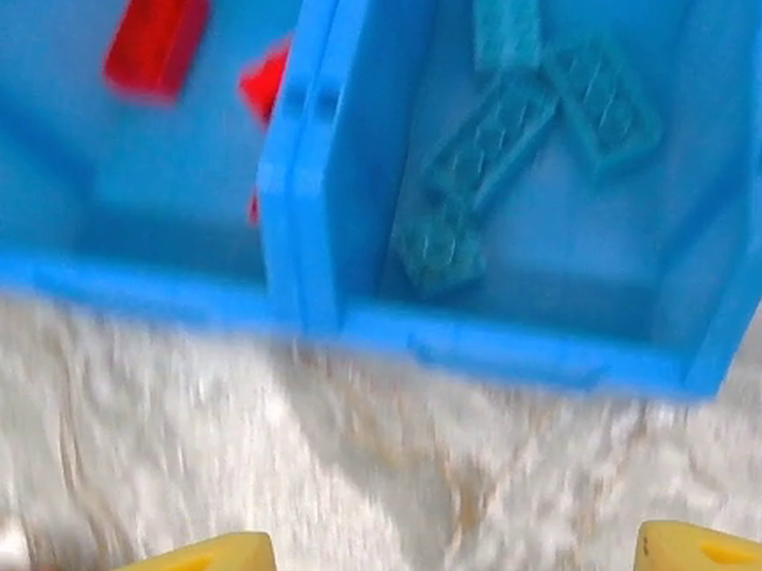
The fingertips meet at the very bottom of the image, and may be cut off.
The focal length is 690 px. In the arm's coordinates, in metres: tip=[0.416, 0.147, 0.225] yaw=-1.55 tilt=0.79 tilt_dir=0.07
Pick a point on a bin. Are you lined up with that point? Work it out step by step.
Bin: pixel (515, 346)
Where the gripper would land if it went straight down: (478, 549)
Offset right in the image ≈ 0.016 m
Offset up in the image ≈ 0.071 m
Image right, in the arm's axes = (cos(yaw), sin(yaw)) = (cos(-1.55), sin(-1.55)) = (0.021, -1.000)
Image up, in the arm's axes = (-sin(yaw), cos(yaw)) = (1.000, 0.021)
Move = offset right · image right + offset up · image up = 0.016 · (0.021, -1.000) + 0.071 · (1.000, 0.021) = (0.071, -0.015) m
Target = tip + move = (0.416, 0.147) + (0.071, -0.015) = (0.487, 0.132) m
Distance to move = √(0.071² + (-0.015)²) = 0.073 m
Lined up (within 0.02 m)? 0.073 ≥ 0.02, so no
